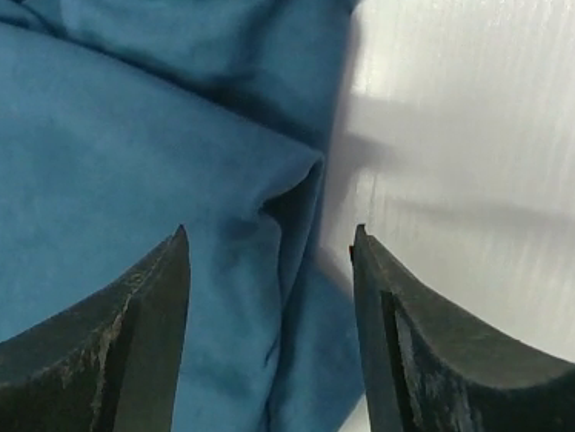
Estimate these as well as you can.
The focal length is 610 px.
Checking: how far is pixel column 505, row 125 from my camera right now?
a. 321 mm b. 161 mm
b

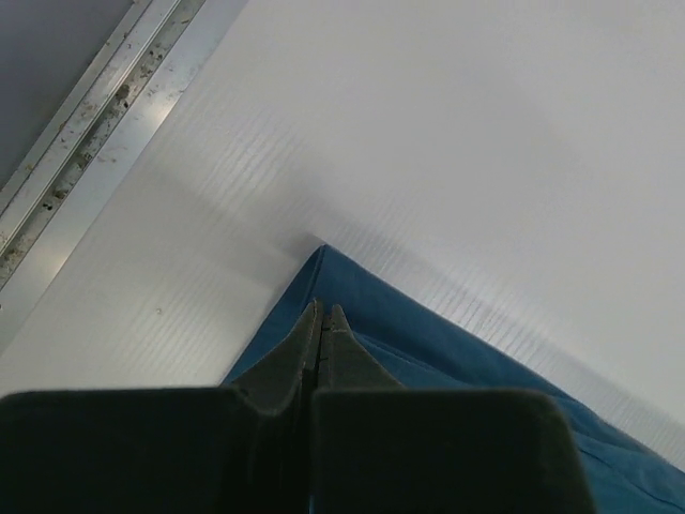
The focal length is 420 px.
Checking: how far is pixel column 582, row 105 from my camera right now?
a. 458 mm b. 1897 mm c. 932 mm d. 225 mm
d

